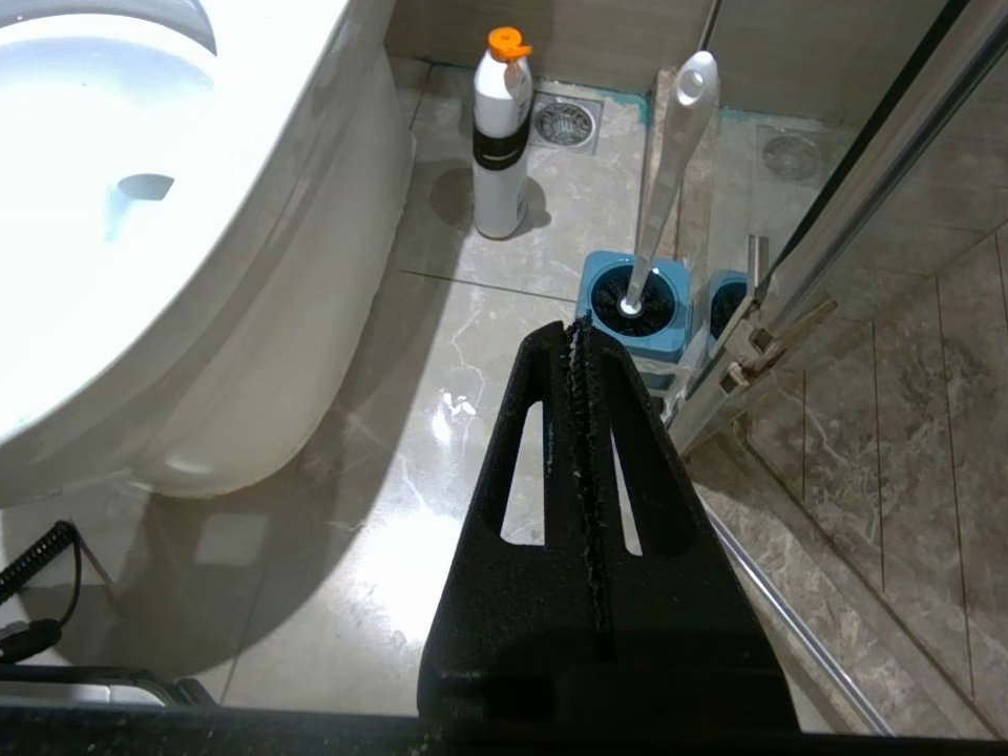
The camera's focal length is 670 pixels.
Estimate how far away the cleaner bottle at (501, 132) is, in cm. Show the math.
True size ≈ 5.9 cm
Opposite edges: (474, 132), (528, 133)
Size in the image = sqrt((528 - 474)^2 + (133 - 132)^2) = 54 px
Distance = focal length * true size / size in the image = 670 * 5.9 / 54 = 73.2 cm
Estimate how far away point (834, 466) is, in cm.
71.2
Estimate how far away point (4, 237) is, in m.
0.537
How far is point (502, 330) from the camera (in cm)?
80.0
